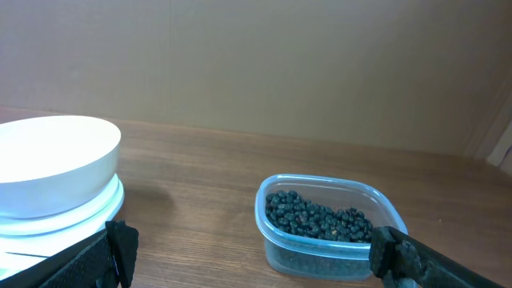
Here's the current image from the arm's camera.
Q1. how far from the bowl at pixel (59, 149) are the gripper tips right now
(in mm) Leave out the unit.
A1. 391

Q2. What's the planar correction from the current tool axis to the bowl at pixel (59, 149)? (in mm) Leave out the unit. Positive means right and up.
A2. -280, -89

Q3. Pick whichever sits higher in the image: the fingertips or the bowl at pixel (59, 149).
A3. the bowl at pixel (59, 149)

